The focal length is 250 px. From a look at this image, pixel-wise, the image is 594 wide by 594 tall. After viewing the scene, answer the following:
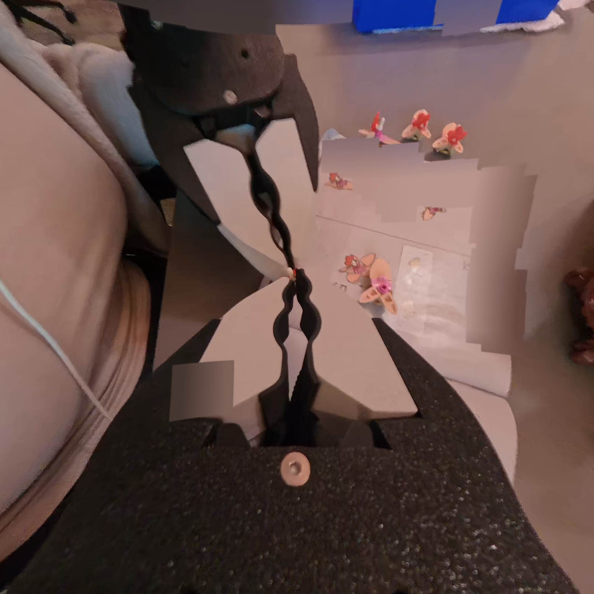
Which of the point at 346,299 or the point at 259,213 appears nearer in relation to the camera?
the point at 346,299

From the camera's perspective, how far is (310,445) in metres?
0.15

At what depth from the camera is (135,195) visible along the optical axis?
218 millimetres

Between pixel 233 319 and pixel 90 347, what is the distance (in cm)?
11.4

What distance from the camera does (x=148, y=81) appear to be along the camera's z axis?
117 mm

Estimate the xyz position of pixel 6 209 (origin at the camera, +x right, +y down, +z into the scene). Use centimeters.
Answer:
(-14.4, -4.3, 12.4)

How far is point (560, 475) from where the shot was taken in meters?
0.14

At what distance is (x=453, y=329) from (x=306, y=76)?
1.074 ft

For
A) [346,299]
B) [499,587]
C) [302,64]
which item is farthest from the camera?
[302,64]

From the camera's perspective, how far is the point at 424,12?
319mm

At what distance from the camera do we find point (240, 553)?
0.130 feet

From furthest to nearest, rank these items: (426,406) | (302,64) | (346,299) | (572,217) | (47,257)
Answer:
(302,64), (572,217), (47,257), (346,299), (426,406)

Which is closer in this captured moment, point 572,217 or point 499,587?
point 499,587

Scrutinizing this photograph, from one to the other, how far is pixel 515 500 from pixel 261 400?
0.06 meters

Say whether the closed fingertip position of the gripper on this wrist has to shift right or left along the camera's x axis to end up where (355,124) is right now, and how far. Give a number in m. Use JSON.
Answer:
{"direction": "right", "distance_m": 0.064}

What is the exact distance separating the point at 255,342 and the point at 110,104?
241 millimetres

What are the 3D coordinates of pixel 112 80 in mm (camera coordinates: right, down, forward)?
(-139, -162, 187)

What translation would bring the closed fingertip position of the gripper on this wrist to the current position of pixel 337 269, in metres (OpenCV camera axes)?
(0.033, -0.011, 0.052)

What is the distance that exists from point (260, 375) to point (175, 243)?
0.576ft

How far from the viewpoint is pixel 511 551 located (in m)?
0.04

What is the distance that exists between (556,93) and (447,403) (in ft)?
1.40

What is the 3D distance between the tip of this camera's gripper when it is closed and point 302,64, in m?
0.32

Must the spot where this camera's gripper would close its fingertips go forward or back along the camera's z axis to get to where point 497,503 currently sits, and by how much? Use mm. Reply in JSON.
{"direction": "back", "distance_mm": 95}

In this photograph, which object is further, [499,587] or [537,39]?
[537,39]

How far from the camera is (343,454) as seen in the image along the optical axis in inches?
2.03

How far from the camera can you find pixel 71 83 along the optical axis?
0.633 feet

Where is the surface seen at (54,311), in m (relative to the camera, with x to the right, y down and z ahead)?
(-0.127, 0.008, 0.131)
